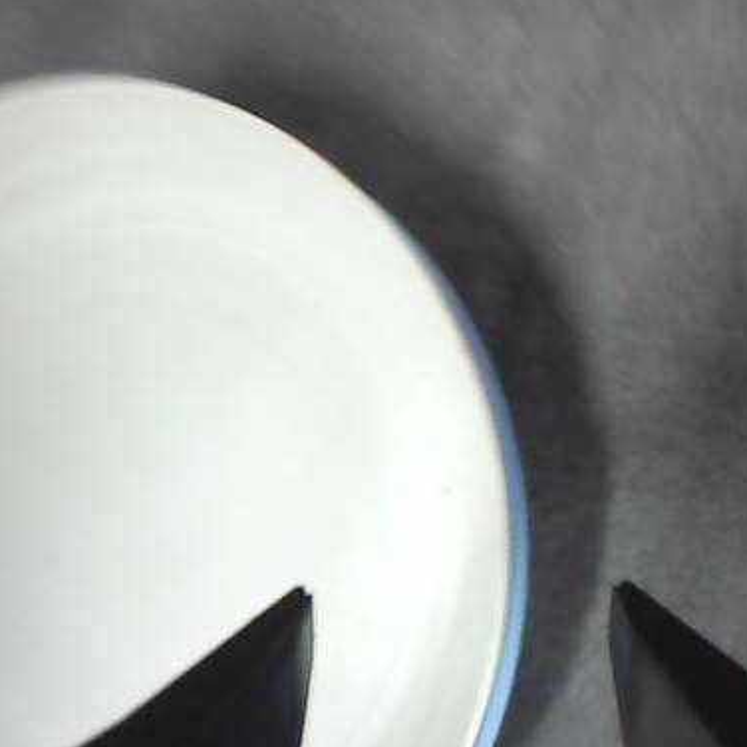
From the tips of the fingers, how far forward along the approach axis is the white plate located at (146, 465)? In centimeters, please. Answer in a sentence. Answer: The fingertips would come level with the white plate located at (146, 465) after a forward move of 10 centimeters.
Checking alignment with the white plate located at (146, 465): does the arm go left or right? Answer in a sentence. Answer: Aligning the TCP with the white plate located at (146, 465) requires a shift to the left.
